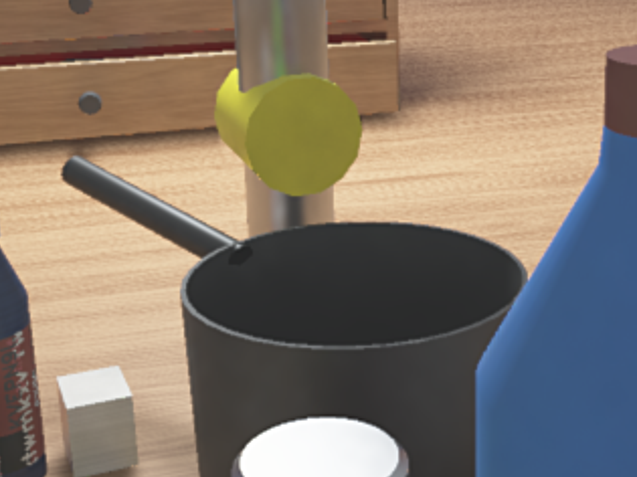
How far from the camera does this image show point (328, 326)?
78.5 cm

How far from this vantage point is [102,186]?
804mm

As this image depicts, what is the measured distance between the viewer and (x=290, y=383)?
59.3cm

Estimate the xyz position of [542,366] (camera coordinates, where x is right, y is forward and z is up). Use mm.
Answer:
(49, 253, -28)

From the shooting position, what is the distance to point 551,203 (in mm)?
1157

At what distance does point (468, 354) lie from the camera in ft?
1.966

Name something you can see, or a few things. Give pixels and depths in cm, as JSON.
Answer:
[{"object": "block", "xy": [98, 421], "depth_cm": 69.4}, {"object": "pot", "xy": [334, 306], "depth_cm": 78.2}]

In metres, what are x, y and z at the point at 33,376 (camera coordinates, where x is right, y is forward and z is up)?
(-0.163, 0.684, -0.079)

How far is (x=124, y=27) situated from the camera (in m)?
1.448

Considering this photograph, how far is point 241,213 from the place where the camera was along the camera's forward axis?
46.00 inches

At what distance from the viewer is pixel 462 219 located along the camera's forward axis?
1121 mm
